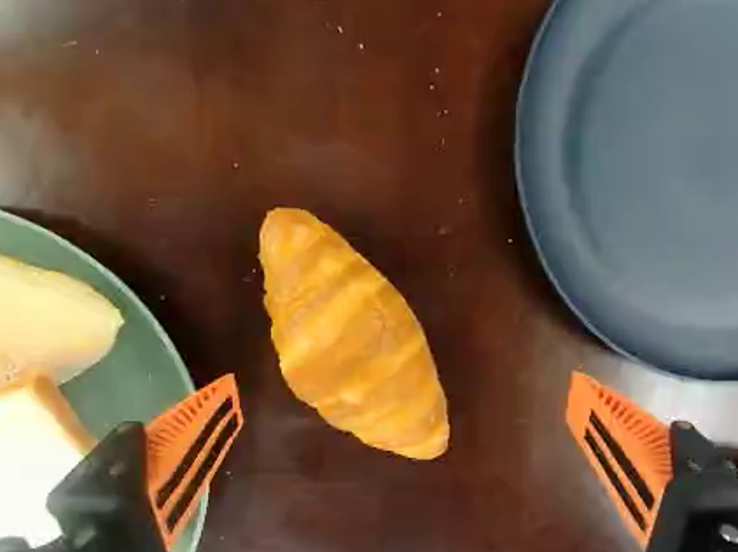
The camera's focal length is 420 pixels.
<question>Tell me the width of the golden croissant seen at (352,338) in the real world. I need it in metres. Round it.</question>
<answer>0.07 metres</answer>
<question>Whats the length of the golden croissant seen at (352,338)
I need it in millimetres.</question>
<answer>121 millimetres</answer>
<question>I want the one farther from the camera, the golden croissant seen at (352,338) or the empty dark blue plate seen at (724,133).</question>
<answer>the empty dark blue plate</answer>
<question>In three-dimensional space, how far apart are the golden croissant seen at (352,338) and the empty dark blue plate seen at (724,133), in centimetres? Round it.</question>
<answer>24 centimetres</answer>
